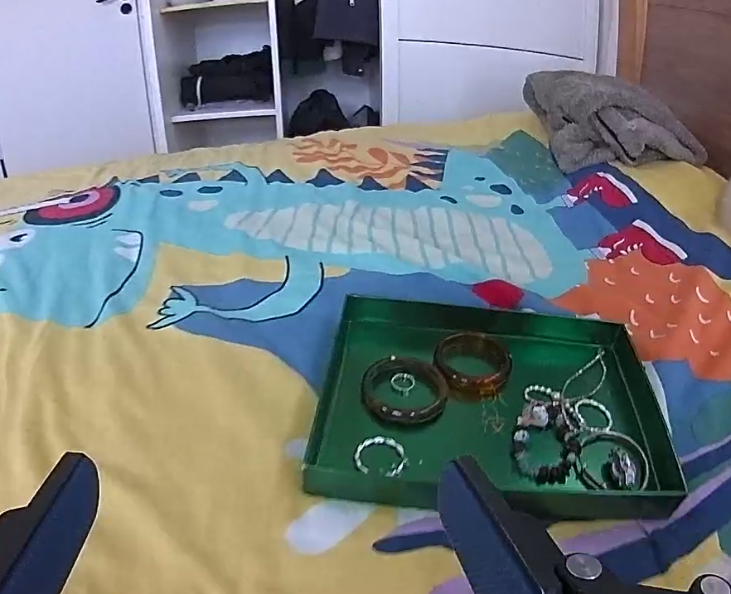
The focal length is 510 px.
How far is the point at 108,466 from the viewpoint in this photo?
34.7 cm

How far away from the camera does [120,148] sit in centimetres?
204.2

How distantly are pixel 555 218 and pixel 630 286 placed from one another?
8.63 inches

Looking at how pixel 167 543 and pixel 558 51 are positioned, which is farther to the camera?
pixel 558 51

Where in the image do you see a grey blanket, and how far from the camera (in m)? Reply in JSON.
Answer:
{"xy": [604, 128], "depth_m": 0.806}

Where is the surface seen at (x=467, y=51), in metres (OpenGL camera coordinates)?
(0.346, 0.756, -1.446)

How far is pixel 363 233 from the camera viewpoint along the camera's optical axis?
2.268 ft

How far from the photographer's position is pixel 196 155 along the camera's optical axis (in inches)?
43.35

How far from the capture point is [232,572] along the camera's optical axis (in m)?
0.290

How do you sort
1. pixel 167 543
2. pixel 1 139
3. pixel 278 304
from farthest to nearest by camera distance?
pixel 1 139 > pixel 278 304 > pixel 167 543

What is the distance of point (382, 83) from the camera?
1491 mm

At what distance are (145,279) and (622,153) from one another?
2.599 feet

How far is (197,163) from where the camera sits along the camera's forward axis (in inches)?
39.74

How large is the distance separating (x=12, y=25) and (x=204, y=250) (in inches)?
80.27

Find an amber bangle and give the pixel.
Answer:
[474,364]

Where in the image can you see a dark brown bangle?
(404, 391)

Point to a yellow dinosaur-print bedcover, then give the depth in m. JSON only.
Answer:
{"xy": [7, 418], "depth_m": 0.370}

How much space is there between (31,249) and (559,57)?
1.582 meters

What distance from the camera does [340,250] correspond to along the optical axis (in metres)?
0.650

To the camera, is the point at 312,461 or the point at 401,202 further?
the point at 401,202

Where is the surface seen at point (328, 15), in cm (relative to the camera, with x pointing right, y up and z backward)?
(-7.7, 85.4, -138.2)

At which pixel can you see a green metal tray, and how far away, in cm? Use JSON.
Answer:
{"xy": [340, 349], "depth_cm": 47.4}
